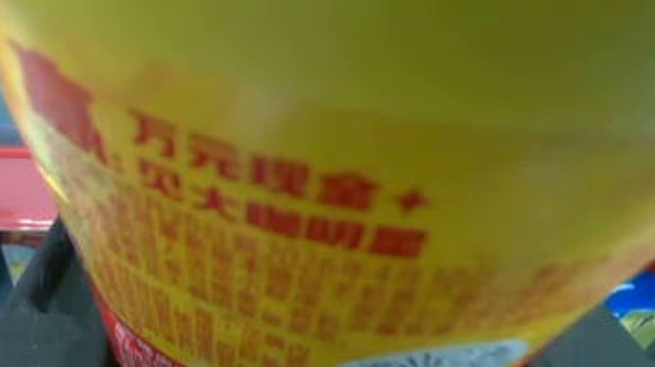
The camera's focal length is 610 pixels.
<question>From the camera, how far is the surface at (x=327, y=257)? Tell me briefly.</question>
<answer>The surface at (x=327, y=257) sits 0.044 meters from the camera.</answer>
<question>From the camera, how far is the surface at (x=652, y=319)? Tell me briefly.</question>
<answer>The surface at (x=652, y=319) sits 0.631 meters from the camera.</answer>
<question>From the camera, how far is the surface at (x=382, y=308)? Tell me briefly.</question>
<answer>The surface at (x=382, y=308) sits 0.049 meters from the camera.</answer>
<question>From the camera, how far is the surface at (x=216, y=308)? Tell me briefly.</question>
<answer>The surface at (x=216, y=308) sits 0.052 meters from the camera.</answer>
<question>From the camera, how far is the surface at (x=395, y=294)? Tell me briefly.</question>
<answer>The surface at (x=395, y=294) sits 0.048 meters from the camera.</answer>
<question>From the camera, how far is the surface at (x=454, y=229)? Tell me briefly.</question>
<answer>The surface at (x=454, y=229) sits 0.042 meters from the camera.</answer>
